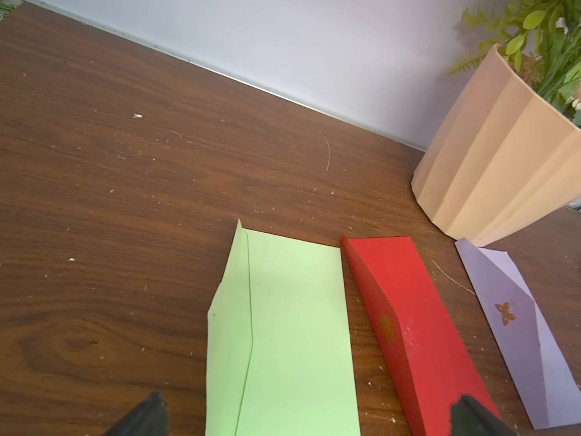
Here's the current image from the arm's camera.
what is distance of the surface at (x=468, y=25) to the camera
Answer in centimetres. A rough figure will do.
42

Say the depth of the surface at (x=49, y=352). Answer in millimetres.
193

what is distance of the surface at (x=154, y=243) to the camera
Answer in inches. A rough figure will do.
10

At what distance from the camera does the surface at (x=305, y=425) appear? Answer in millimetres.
214

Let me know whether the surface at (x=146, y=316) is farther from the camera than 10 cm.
yes

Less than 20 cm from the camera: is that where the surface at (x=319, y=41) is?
no

